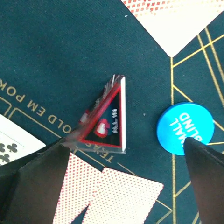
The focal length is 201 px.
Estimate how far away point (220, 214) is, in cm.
9.2
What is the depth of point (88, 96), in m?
0.166
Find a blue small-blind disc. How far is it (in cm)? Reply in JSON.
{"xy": [185, 128], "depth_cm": 17.4}
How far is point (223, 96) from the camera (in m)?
0.171
